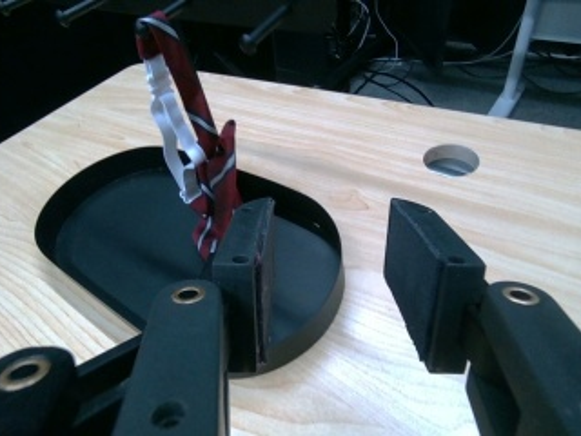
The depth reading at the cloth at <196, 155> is 258 millimetres.
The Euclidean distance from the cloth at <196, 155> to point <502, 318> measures 225 millimetres.
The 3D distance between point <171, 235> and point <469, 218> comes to 254 millimetres.
